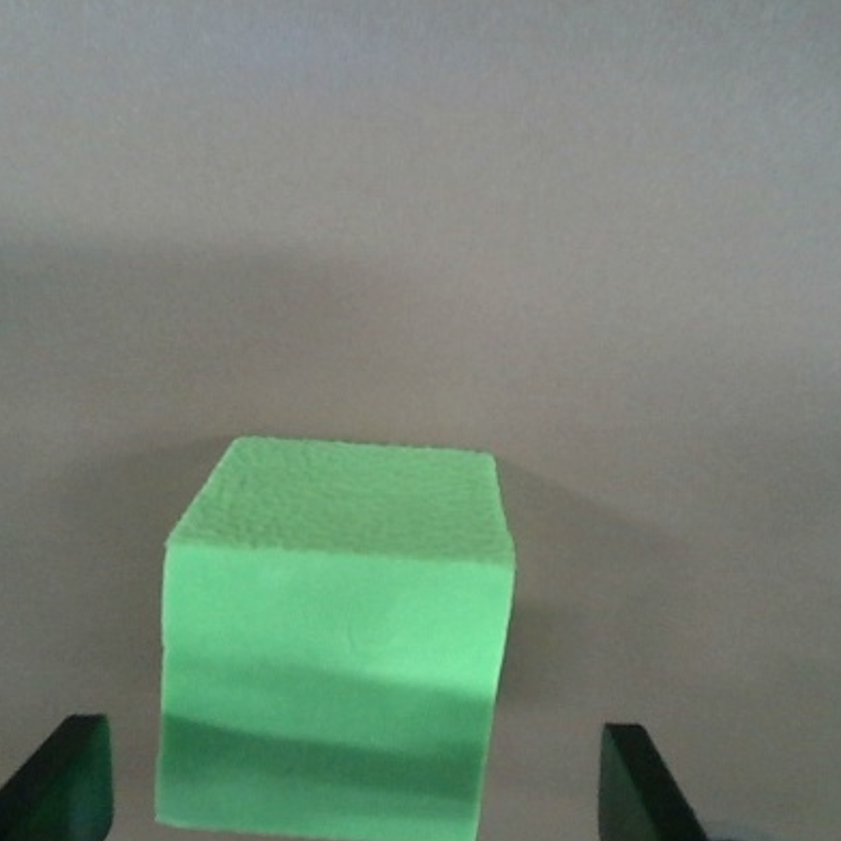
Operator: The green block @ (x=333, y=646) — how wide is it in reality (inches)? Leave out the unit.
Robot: 2.2
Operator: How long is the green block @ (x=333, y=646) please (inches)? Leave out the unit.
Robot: 3.1
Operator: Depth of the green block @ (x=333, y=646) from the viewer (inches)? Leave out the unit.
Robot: 5.3
